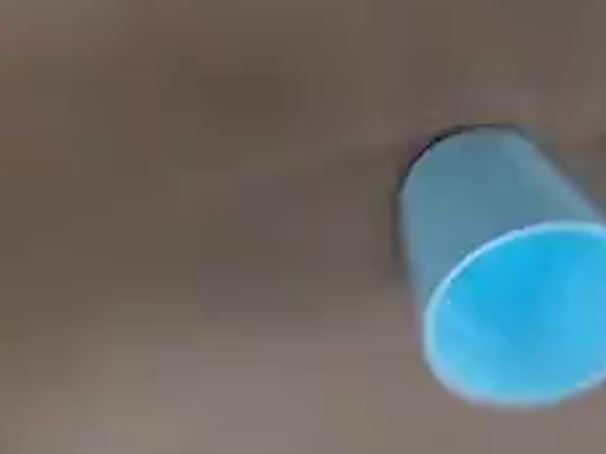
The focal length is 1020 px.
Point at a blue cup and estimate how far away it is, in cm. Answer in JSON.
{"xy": [533, 294], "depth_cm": 37.9}
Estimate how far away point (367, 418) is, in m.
0.473
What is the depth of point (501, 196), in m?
0.344
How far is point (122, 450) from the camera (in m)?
0.477
